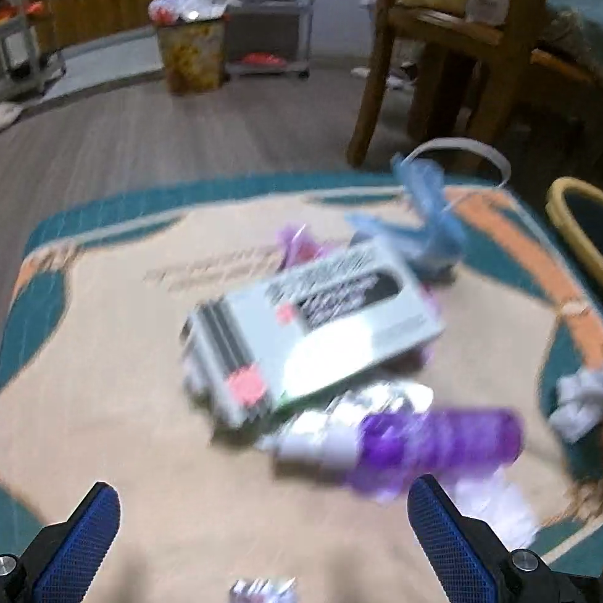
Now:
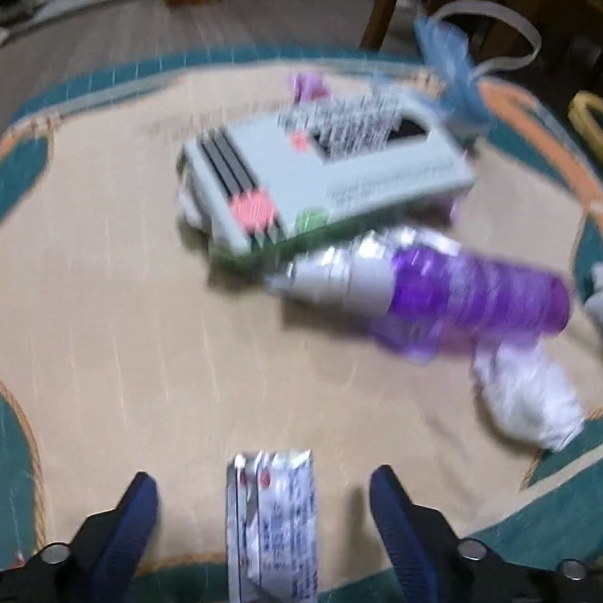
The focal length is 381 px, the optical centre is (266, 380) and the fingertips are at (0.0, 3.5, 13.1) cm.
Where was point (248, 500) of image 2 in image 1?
out of view
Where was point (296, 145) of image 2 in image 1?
[282, 316]
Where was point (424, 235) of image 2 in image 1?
[397, 385]
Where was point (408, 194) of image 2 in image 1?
[379, 357]
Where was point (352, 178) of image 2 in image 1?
[330, 346]
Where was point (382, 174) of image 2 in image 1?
[357, 339]
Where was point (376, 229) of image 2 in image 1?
[352, 389]
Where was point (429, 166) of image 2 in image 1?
[399, 325]
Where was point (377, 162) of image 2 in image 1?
[353, 326]
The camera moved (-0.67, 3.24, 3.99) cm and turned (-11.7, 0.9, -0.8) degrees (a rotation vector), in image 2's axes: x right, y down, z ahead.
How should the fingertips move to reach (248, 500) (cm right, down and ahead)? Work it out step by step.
Match in image 1: out of view, so can't triangulate
Estimated depth ~ 12.7 cm
Right of the camera = (x - centre x) * depth / focal length = (248 - 266) * 12.7 / 381 = -0.6 cm
Down from the camera = (y - centre y) * depth / focal length = (500 - 380) * 12.7 / 381 = 4.0 cm
Offset = (right, down, depth) - fingertips = (-0.6, 4.0, 12.7) - (0.0, 3.5, 13.1) = (-0.6, 0.5, -0.4) cm
If I closed now, would that point be between the fingertips? yes
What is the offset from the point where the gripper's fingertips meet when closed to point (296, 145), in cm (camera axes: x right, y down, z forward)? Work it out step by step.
Match in image 1: (282, 316)
Lens distortion: too large to triangulate
Estimated depth ~ 14.6 cm
Right of the camera ~ 1.3 cm
Down from the camera ~ -10.5 cm
Offset = (right, down, depth) - fingertips = (1.3, -10.5, 14.6) - (0.0, 3.5, 13.1) = (1.3, -14.0, 1.5) cm
If I closed now, would that point be between the fingertips? no
